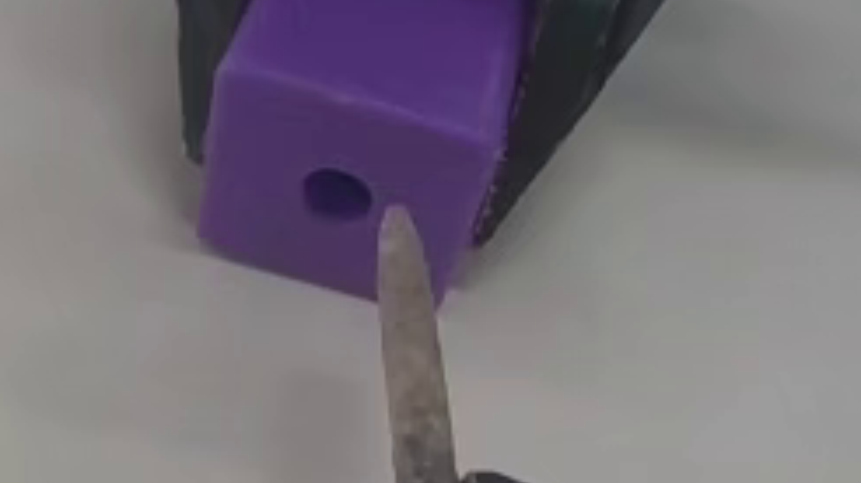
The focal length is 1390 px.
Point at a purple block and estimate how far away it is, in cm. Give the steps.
Location: (362, 99)
Edges: (223, 66), (498, 147)
Size in the image = √((498 - 223)² + (147 - 66)²) = 287 px
Real size ≈ 3.0 cm
Depth = focal length · real size / size in the image = 1390 · 3.0 / 287 = 14.5 cm
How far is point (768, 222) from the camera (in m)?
0.180
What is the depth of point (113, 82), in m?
0.181
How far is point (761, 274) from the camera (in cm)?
17.4
